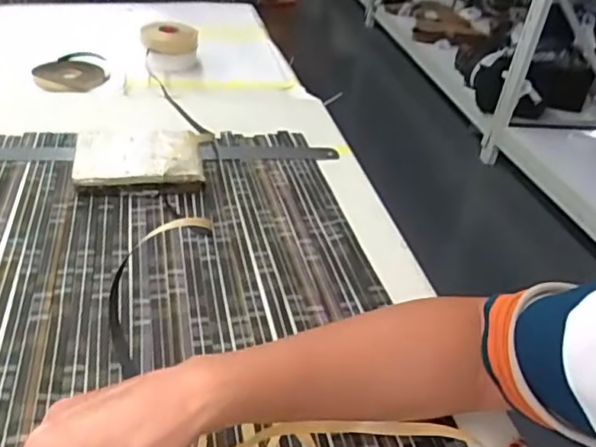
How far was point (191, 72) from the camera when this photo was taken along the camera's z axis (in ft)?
3.241

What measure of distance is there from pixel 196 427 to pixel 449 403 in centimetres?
18.5

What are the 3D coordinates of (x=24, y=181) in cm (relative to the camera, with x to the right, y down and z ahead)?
(-30.6, -4.7, 64.1)

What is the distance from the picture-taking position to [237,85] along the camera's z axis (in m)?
1.009

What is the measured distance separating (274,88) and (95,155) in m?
0.454

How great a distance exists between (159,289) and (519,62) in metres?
2.246

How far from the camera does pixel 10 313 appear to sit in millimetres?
481

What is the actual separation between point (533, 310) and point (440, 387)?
80 millimetres

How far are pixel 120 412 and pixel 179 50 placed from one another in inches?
31.80

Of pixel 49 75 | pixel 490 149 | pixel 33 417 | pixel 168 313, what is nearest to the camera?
pixel 33 417

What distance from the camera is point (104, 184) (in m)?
0.628

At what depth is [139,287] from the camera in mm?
523

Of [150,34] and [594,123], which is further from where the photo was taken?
[594,123]

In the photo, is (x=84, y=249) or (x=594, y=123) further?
(x=594, y=123)

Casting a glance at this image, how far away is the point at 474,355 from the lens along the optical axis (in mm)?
404

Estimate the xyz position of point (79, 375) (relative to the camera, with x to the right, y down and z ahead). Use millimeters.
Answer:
(-168, 117, 443)

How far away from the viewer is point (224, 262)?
578 millimetres

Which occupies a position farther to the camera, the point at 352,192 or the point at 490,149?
the point at 490,149

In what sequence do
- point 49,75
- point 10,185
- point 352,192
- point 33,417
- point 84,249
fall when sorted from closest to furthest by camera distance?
point 33,417
point 84,249
point 10,185
point 352,192
point 49,75

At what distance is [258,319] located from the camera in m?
0.513

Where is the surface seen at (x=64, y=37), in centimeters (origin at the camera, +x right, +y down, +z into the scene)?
(-48.7, -38.8, 120.0)

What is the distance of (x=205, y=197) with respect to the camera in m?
0.669

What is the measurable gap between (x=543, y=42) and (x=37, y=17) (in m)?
1.977
